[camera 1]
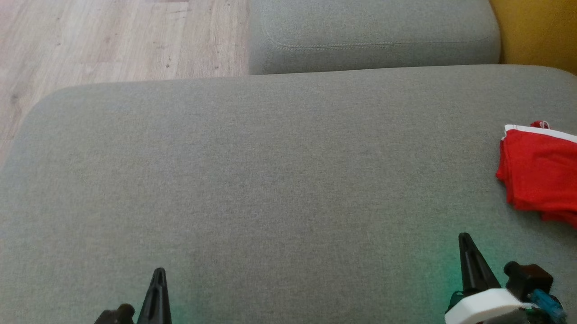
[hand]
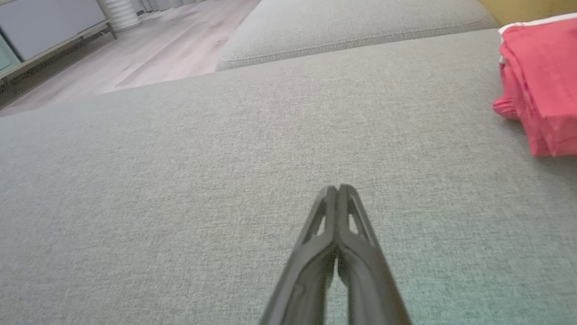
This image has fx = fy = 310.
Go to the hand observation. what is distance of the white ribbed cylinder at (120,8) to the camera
about 3.034 metres
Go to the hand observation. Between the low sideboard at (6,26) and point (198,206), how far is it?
about 2.559 metres
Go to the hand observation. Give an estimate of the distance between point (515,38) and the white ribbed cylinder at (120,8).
about 3.542 metres
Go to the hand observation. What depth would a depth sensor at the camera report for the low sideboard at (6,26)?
about 2.016 metres
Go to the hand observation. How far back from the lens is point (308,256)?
about 0.074 metres
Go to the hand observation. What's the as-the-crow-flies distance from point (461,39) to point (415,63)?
about 0.094 metres
